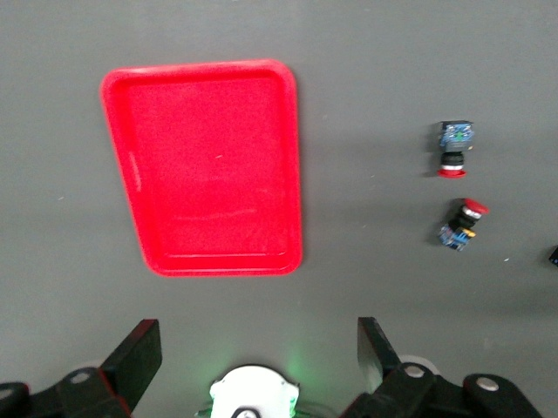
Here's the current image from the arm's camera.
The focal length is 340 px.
**To point the jaws dead-on at the red tray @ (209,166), how much should they move horizontally and vertically in the gripper's frame?**
Left by 101 mm, then up by 101 mm.

**Suppose you drive the end effector forward by 700 mm. Would you still come up short of the red tray?**
No.

